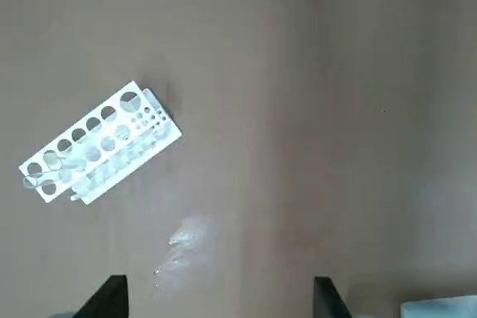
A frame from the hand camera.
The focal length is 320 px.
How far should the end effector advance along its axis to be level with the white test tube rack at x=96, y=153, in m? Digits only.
0.33
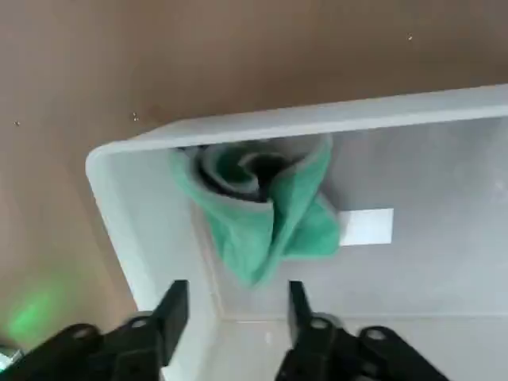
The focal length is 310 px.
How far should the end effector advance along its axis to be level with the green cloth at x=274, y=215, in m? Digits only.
0.08
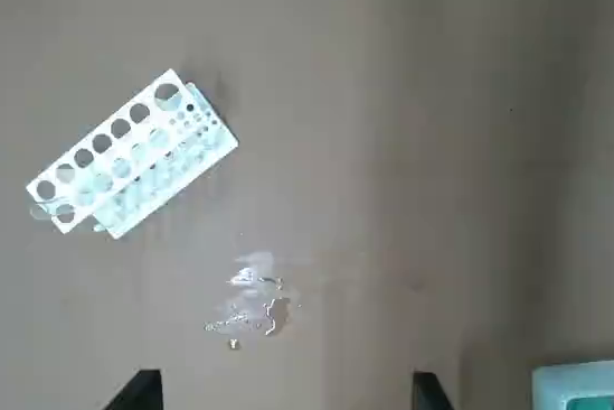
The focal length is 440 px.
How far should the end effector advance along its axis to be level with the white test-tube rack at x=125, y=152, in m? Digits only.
0.35
